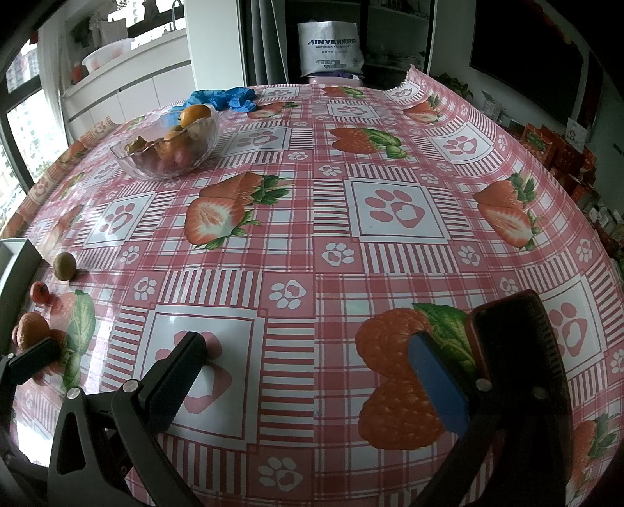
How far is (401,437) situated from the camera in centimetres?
8.5

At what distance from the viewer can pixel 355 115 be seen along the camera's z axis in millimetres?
302

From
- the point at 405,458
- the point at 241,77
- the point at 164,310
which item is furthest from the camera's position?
the point at 241,77

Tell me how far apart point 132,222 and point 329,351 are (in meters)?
0.199

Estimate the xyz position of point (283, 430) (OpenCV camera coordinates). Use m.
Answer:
(-0.010, 0.074, 0.091)

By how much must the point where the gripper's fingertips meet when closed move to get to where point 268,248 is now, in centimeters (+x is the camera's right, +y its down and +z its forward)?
(-2.5, -4.8, 2.4)

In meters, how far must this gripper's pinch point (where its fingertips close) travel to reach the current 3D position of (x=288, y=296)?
0.023

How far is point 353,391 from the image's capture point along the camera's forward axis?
10.1cm

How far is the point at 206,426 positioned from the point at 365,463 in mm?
76

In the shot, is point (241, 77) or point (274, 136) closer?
point (274, 136)

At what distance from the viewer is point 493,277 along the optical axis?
0.135 meters

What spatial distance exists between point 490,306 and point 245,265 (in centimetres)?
15.3

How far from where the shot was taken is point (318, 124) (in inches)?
10.81

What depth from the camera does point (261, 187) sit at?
0.625 ft

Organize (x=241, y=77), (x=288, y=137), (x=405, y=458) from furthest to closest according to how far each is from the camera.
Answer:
1. (x=241, y=77)
2. (x=288, y=137)
3. (x=405, y=458)

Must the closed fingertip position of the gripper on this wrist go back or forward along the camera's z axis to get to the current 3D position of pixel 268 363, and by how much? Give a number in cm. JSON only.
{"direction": "back", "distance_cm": 1.9}

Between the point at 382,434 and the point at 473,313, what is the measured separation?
0.271 feet

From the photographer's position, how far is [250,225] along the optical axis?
0.164m

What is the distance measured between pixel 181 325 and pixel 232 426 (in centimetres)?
6.2

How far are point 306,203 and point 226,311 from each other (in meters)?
0.099

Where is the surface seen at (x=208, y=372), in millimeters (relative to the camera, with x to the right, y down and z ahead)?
(-49, 53, 106)

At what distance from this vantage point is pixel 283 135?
0.829ft

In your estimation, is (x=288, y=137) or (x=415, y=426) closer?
(x=415, y=426)

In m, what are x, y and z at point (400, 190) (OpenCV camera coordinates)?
(0.081, -0.065, 0.188)

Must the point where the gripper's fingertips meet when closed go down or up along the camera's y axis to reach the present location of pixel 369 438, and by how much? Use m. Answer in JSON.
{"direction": "down", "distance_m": 0.042}

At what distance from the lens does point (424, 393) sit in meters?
0.097
